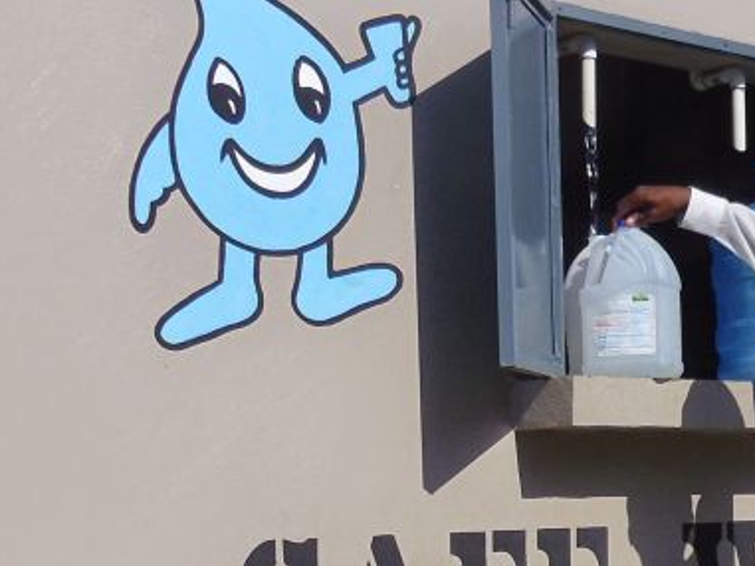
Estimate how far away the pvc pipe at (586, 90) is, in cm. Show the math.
Edge pixels: (586, 38), (588, 130)
True span ~ 18.4 cm
Apparent span = sqrt((588 - 586)**2 + (130 - 38)**2) = 92 px
Focal length ~ 1820 px
Depth = focal length * true span / apparent span = 1820 * 18.4 / 92 = 364.0 cm
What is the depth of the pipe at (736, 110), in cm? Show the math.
Edge pixels: (727, 67), (738, 154)
True span ~ 19.1 cm
Apparent span = sqrt((738 - 727)**2 + (154 - 67)**2) = 88 px
Depth = focal length * true span / apparent span = 1820 * 19.1 / 88 = 395.0 cm
